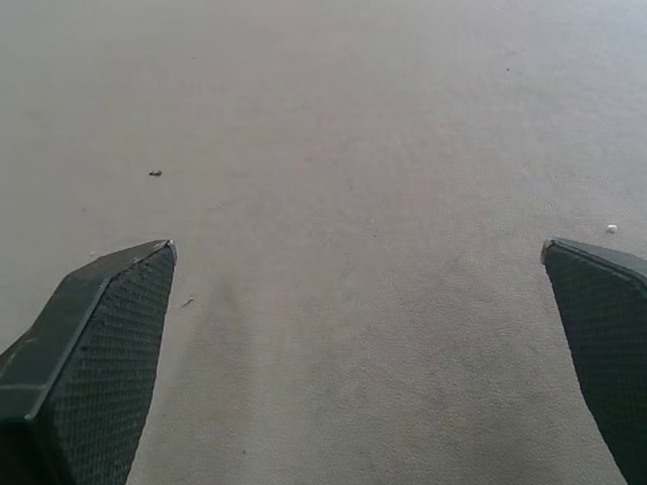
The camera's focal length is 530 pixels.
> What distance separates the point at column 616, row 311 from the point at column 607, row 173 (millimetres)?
Roughly 77 mm.
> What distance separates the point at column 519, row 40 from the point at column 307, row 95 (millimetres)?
Roughly 76 mm.
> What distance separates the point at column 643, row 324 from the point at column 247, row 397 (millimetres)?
Roughly 73 mm.
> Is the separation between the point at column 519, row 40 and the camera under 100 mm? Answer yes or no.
no
